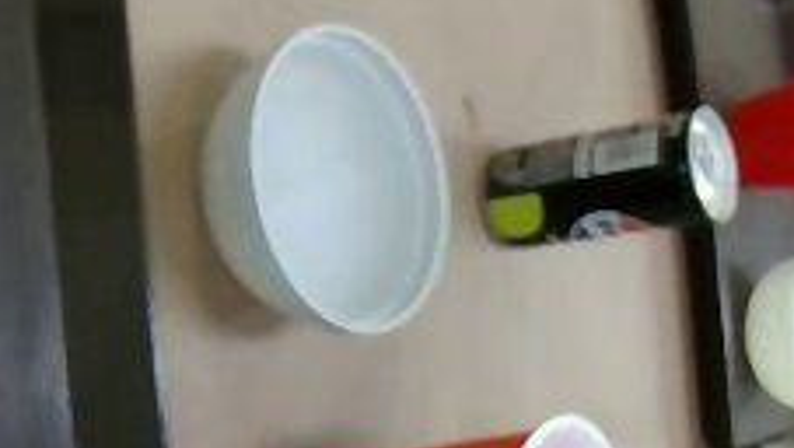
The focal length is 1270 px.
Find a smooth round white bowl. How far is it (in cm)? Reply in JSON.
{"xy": [323, 169], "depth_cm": 48.6}
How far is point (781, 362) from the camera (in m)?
0.832
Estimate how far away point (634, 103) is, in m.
0.734
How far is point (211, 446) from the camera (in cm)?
47.3
